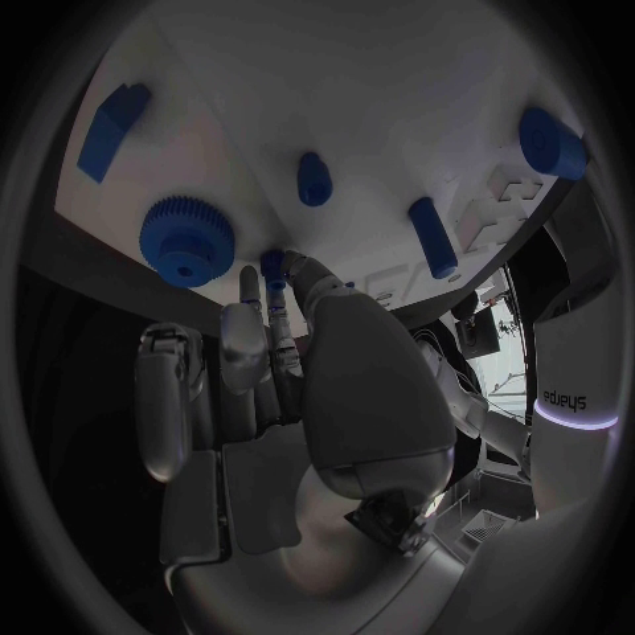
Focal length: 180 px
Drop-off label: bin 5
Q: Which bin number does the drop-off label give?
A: The label gives bin 5.
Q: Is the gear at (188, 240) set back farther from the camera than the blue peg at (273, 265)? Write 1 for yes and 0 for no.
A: 0
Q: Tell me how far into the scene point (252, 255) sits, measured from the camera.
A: 12.7 centimetres.
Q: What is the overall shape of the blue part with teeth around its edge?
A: Round
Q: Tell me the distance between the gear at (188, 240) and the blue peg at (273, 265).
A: The distance is about 6.3 centimetres.
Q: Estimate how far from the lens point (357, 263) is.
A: The camera is 16.7 centimetres from point (357, 263).
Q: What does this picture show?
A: A robotic hand reaches toward a pale tabletop with several blue parts on it, seen through a wide-angle lens.
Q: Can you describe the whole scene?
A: A grey robotic hand with jointed fingers is at the edge of a pale table, with a small blue part at its fingertips. Other blue parts, including a toothed gear and some cylinders, are spread over the tabletop. The view is dim and circular with dark edges, and a light-coloured robot arm with a glowing ring is on the right.
